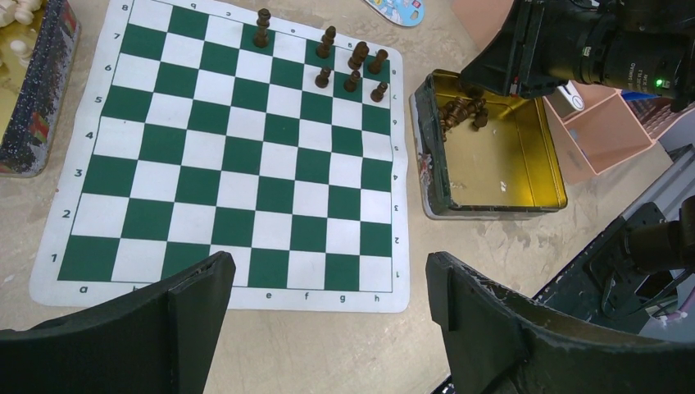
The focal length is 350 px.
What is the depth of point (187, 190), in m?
0.33
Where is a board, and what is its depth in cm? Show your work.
Location: (235, 160)
Edges: (67, 151), (407, 158)
Span in pixels = √((407 − 67)² + (158 − 151)²) = 340 px
Real span ≈ 33.9 cm
Distance from the camera = focal length × real span ÷ span in pixels = 350 × 33.9 ÷ 340 = 34.9 cm
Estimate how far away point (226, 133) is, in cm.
36.1
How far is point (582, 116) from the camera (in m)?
0.50
